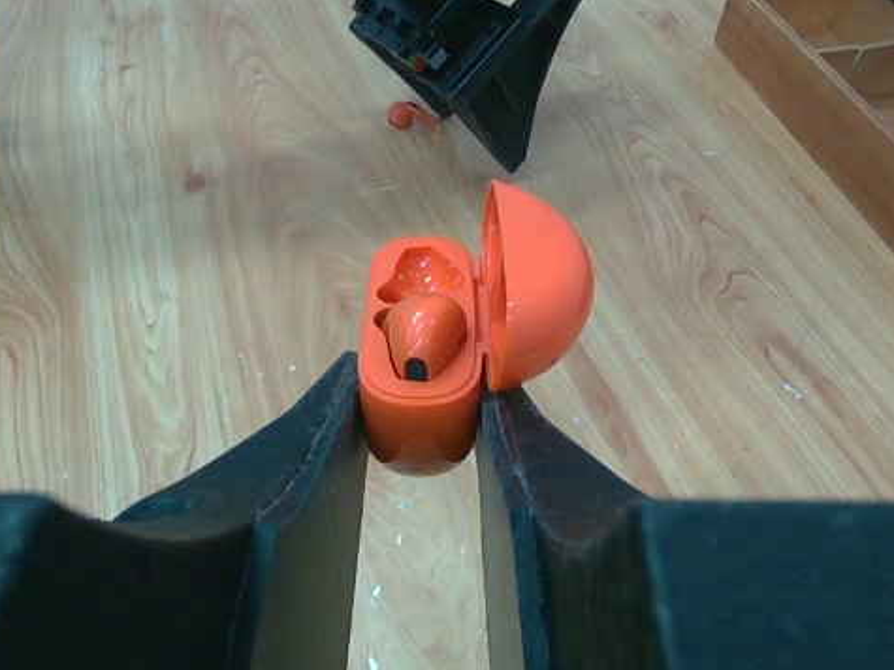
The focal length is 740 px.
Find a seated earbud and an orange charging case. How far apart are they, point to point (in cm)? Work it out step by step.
Seated earbud: at (426, 328), depth ≈ 11.8 cm
Orange charging case: at (526, 296), depth ≈ 11.1 cm
Offset across the image ≈ 1.6 cm
Depth offset = 11.8 − 11.1 = 0.7 cm
Straight-line distance = √(offset across the image² + depth offset²) = √(1.6² + 0.7²) = 1.7 cm
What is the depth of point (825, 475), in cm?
31.1
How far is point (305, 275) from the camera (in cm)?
37.5
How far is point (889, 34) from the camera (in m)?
0.47
